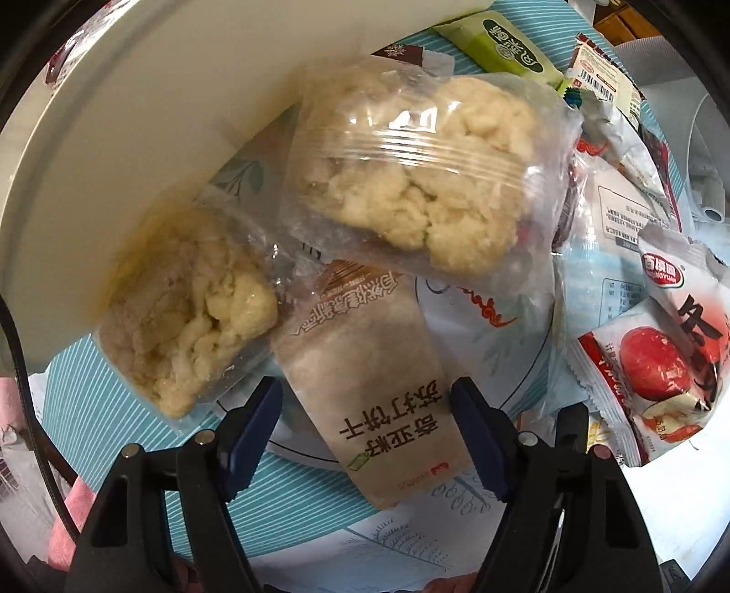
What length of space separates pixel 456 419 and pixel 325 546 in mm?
105

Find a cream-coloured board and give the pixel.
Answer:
(136,137)

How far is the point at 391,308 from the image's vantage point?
0.284 ft

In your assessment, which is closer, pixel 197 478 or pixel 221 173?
pixel 197 478

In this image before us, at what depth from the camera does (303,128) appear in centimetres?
7.0

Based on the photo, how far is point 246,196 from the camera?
0.076 meters

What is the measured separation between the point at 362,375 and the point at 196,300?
60 mm

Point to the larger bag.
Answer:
(425, 177)

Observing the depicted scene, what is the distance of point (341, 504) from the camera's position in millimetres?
104

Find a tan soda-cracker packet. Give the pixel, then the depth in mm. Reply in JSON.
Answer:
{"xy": [366, 364], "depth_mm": 90}

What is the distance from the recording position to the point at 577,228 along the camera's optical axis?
0.282 ft

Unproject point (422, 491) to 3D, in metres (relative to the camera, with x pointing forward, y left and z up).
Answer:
(0.104, -0.026, -0.081)

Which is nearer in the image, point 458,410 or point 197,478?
point 197,478

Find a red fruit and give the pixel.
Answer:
(648, 359)

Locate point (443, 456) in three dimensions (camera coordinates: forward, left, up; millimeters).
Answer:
(101, -33, -61)

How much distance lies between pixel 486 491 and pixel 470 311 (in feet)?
0.323

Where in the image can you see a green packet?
(506, 46)

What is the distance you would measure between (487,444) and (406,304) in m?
0.051

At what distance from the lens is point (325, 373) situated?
8.9 centimetres

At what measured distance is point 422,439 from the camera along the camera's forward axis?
0.322 ft

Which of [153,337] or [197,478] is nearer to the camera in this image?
[197,478]

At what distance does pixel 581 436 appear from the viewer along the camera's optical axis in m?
0.092
